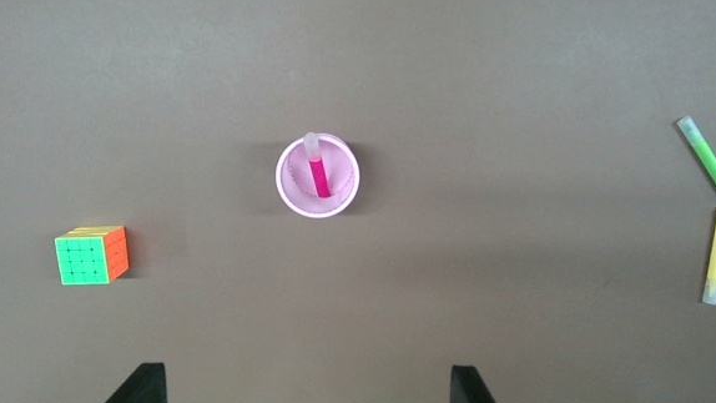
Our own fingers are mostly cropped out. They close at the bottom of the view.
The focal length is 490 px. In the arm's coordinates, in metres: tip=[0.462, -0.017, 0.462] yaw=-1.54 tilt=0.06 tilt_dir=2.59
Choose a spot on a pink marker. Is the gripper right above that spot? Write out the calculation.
Pink marker: at (319, 170)
Spot straight below the gripper: (343, 210)
Error right in the picture ~ -0.024 m
Error up in the picture ~ 0.056 m
Picture right, in the arm's axes = (cos(yaw), sin(yaw)) = (cos(-1.54), sin(-1.54)) = (0.031, -1.000)
Picture up, in the arm's axes = (-sin(yaw), cos(yaw)) = (1.000, 0.031)
Move = error right * picture right + error up * picture up = -0.024 * (0.031, -1.000) + 0.056 * (1.000, 0.031) = (0.055, 0.026) m
New position = tip + move = (0.462, -0.017) + (0.055, 0.026) = (0.517, 0.009) m
Distance to move = sqrt(0.055**2 + 0.026**2) = 0.061 m
Lined up (within 0.02 m)? 0.061 >= 0.02, so no
